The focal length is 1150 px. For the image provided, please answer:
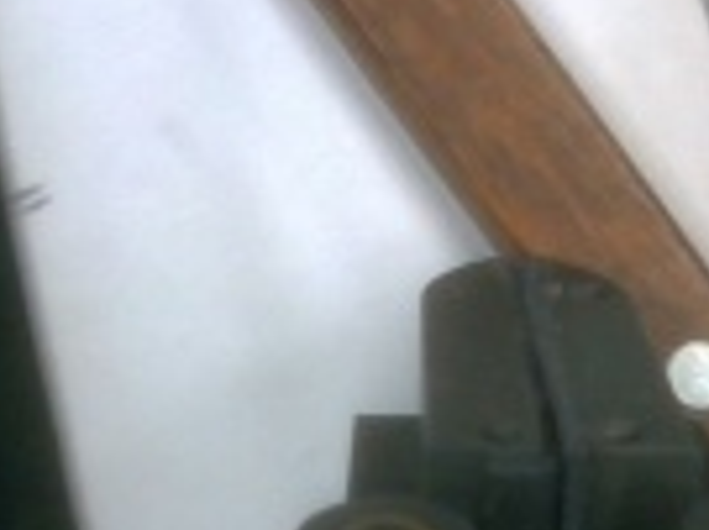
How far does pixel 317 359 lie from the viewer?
115 mm

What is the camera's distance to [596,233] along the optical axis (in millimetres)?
91

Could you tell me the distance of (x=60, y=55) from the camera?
12.4 centimetres

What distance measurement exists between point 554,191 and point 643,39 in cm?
3.4

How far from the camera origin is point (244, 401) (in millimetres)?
115

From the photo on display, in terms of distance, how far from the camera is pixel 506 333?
3.41 inches

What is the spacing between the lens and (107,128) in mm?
122

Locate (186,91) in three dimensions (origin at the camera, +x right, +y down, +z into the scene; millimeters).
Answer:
(-17, -18, 121)

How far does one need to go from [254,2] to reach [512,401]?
6.2cm

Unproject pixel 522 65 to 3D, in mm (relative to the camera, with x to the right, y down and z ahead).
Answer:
(16, -19, 110)

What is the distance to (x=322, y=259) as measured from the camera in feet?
0.383

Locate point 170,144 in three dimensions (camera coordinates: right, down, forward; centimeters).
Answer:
(-1.9, -1.3, 12.1)

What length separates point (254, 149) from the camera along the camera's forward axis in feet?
0.392

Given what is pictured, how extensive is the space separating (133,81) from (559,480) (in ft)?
0.228

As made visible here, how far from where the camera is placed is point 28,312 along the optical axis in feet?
0.403
